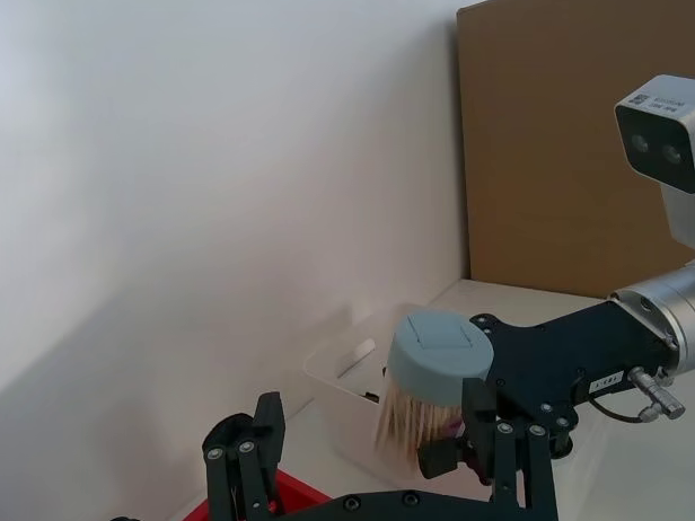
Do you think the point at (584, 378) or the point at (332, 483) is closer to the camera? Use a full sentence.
Of the point at (584, 378) and the point at (332, 483), the shallower in depth is the point at (584, 378).
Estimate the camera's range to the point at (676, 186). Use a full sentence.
The distance between the lens and the point at (676, 186) is 20.7 cm.
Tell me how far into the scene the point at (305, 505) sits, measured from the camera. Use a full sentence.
The camera is separated from the point at (305, 505) by 39.9 cm.
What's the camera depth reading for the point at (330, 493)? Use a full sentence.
The estimated depth of the point at (330, 493) from the camera is 48.1 cm.
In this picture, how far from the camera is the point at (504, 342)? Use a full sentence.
From the lens, the point at (504, 342) is about 26.0 cm away.
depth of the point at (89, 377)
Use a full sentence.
Seen from the camera, the point at (89, 377) lies at a depth of 41.1 cm.
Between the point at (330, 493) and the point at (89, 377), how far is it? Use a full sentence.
The straight-line distance between the point at (89, 377) and the point at (330, 493) is 27.1 cm.
